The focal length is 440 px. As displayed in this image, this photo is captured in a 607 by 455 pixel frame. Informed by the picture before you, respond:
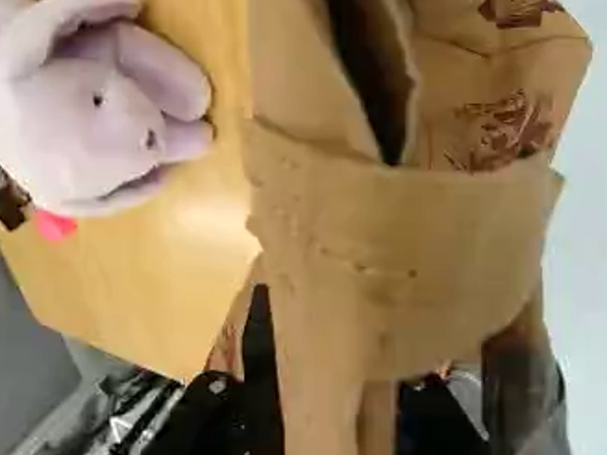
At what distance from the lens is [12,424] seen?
0.976 meters

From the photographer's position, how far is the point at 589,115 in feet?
2.981

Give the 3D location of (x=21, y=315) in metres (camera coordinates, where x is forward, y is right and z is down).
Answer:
(0.944, -0.577, 0.178)

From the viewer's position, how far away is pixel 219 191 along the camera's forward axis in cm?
51.0

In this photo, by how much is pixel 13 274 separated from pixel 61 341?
8.85 inches

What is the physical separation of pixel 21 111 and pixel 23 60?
3.9cm

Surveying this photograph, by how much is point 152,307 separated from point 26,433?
1.830ft

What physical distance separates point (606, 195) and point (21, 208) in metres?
1.168

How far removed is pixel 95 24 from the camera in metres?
0.371

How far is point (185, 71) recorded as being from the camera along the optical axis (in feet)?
1.354

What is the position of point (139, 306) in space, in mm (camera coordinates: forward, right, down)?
(743, -265, 126)

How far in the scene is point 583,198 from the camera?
1012 millimetres

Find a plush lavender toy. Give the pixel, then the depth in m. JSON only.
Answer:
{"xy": [63, 93], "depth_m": 0.335}

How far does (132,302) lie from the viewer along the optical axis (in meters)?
0.746

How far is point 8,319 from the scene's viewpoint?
91.6cm
